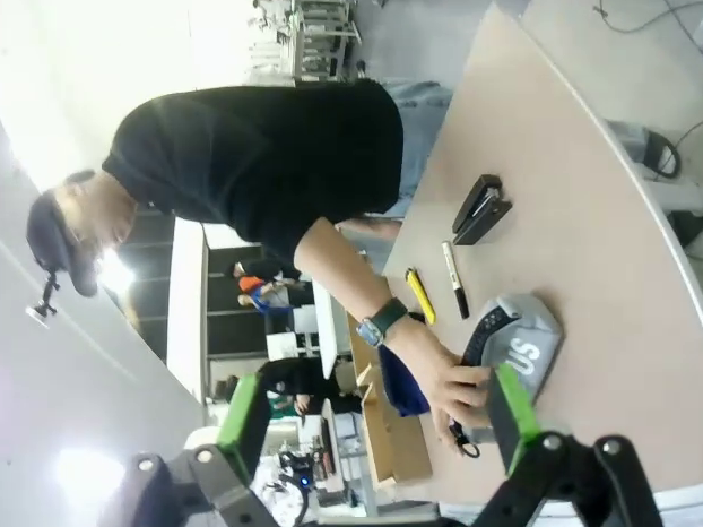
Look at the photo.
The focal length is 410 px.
how far point (397, 448) from the grey case at (524, 344)
(in cm)
50.7
Checking: how far is the grey case at (524, 344) from my camera right now (cm)?
42.1
i need the depth for point (419, 247)
(in cm)
80.8
Answer this for the image: point (509, 124) closer to the camera than point (145, 385)? (yes/no)
Yes
Along the viewing direction, how far away is point (401, 449) (cm)?
81.1
